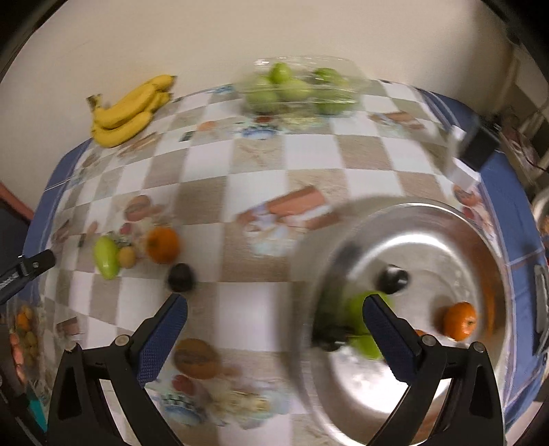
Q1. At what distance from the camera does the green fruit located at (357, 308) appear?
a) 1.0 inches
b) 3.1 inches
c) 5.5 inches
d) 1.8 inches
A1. c

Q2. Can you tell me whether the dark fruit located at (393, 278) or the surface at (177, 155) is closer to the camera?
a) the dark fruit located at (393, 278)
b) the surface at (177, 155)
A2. a

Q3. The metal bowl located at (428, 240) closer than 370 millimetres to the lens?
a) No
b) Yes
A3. b

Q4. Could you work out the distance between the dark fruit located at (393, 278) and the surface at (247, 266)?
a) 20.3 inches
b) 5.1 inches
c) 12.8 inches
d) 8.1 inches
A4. b

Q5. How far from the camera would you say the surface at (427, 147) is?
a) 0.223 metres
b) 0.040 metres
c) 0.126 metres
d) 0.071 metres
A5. a

